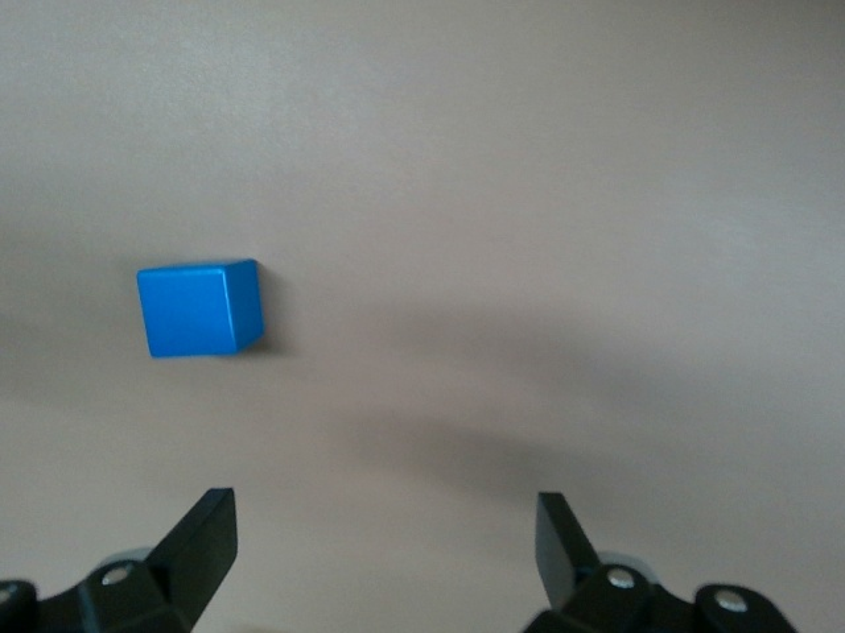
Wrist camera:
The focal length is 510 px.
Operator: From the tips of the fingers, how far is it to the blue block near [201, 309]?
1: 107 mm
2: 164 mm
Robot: 2: 164 mm
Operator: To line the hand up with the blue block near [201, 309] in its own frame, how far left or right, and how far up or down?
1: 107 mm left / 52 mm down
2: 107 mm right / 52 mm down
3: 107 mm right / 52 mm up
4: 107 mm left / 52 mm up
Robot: 4: 107 mm left / 52 mm up
